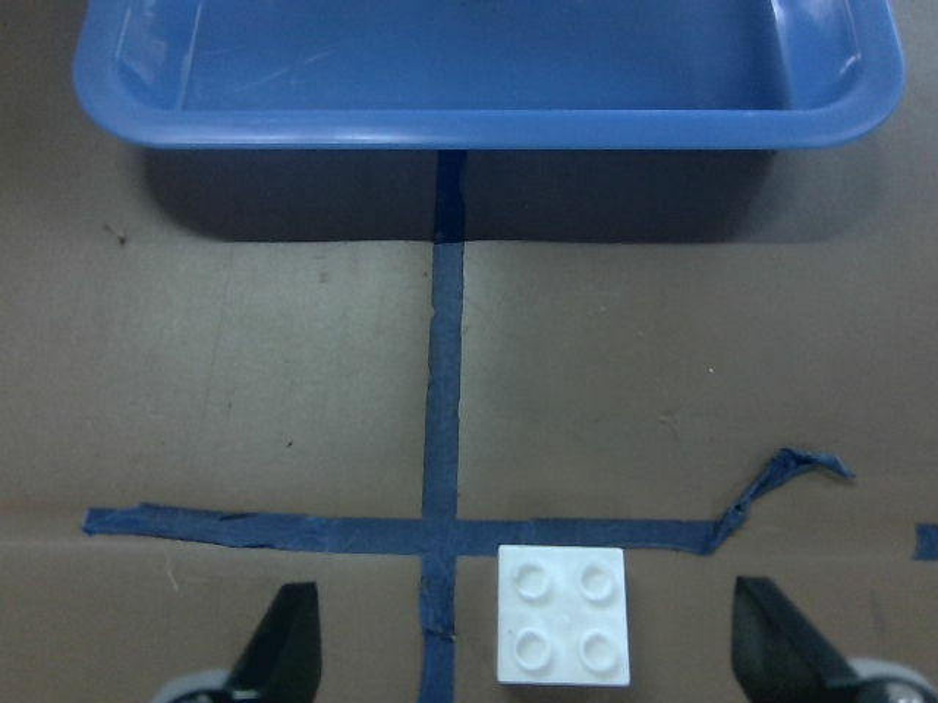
Q1. Robot self-check: advance 24 millimetres in gripper direction; still short of the block?
Options: No | Yes
A1. No

Q2. Could you tell me the side and height adjustment to line the gripper up with the blue tray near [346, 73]?
Options: right 59 millimetres, down 153 millimetres | left 59 millimetres, up 153 millimetres | left 59 millimetres, down 153 millimetres | right 59 millimetres, up 153 millimetres
A2. left 59 millimetres, up 153 millimetres

Q3. I need the approach-axis distance from the fingertips to the blue tray.
Options: 108 millimetres | 203 millimetres | 723 millimetres | 383 millimetres
A3. 108 millimetres

Q4. Does the end effector have to travel left to line up with the block?
Options: No | Yes
A4. No

